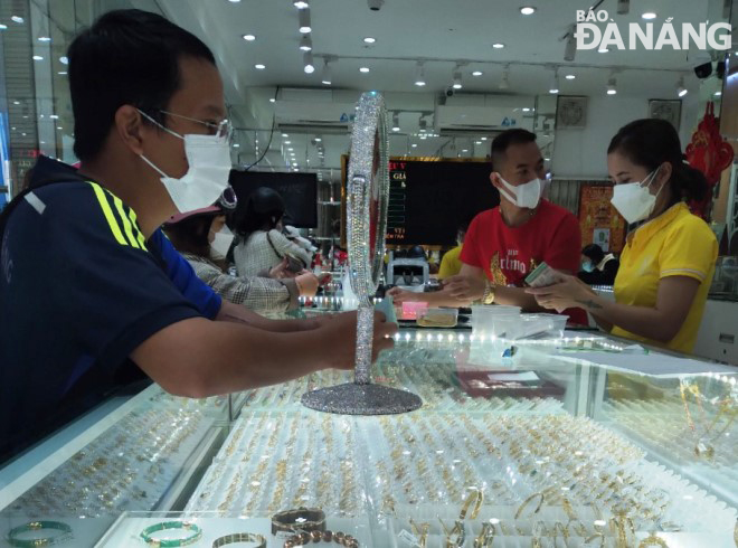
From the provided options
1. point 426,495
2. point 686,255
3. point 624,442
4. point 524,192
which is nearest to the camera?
point 426,495

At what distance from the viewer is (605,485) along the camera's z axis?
0.93 m

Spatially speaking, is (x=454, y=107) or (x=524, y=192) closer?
(x=524, y=192)

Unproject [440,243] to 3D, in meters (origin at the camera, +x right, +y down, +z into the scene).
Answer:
(0.63, -0.27, 4.95)

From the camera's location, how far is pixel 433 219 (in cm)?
505

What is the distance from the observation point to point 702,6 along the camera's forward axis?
5.61 meters

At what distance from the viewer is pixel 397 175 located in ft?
16.3

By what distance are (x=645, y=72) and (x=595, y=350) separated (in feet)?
25.5

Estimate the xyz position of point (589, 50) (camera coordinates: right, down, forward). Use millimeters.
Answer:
(2741, -2769, 6953)

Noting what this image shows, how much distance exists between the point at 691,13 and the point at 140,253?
6.85 m

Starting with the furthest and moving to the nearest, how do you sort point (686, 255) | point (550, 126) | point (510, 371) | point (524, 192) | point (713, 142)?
point (550, 126) → point (713, 142) → point (524, 192) → point (686, 255) → point (510, 371)

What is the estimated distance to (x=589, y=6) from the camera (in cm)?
570

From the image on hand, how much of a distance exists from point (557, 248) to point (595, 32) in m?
5.11

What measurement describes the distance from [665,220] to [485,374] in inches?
44.1

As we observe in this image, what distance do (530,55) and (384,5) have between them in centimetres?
243

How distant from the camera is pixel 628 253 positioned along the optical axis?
2191 mm

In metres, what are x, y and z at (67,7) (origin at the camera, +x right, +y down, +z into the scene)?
(-1.84, -1.63, 3.42)

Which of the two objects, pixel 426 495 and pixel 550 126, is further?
pixel 550 126

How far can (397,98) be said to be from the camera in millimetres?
9297

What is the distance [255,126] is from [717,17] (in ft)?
24.1

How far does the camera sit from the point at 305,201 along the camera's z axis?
25.3ft

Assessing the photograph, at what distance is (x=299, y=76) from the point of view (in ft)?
27.6
